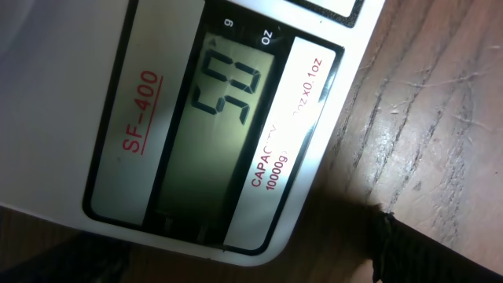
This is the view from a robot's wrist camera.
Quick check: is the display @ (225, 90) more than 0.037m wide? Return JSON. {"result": false}
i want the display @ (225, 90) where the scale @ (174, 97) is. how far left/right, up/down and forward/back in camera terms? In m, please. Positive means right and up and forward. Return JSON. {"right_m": -0.014, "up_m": -0.002, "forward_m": -0.001}
